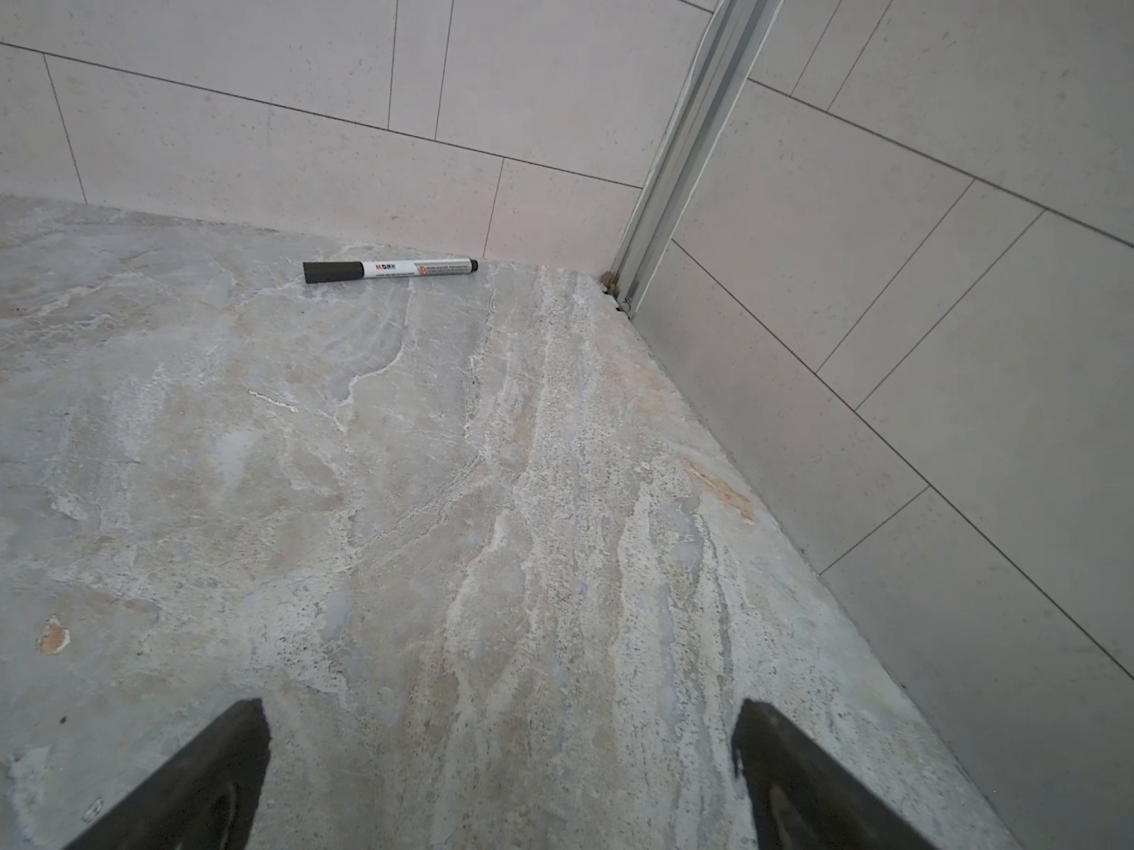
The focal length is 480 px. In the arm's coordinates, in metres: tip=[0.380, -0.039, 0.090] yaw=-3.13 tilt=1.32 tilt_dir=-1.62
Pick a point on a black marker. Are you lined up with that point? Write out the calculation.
Black marker: pixel (390, 270)
Where the gripper would land if it went straight down: (437, 830)
Offset right in the picture ~ -0.068 m
Offset up in the picture ~ 0.329 m
Picture right, in the arm's axes = (cos(yaw), sin(yaw)) = (cos(-3.13), sin(-3.13)) = (-1.000, -0.012)
Picture up, in the arm's axes = (-sin(yaw), cos(yaw)) = (0.012, -1.000)
Move = offset right * picture right + offset up * picture up = -0.068 * (-1.000, -0.012) + 0.329 * (0.012, -1.000) = (0.072, -0.328) m
New position = tip + move = (0.380, -0.039) + (0.072, -0.328) = (0.452, -0.367) m
Length of the move = sqrt(0.072**2 + (-0.328)**2) = 0.336 m
Lined up (within 0.02 m)? 0.336 >= 0.02, so no
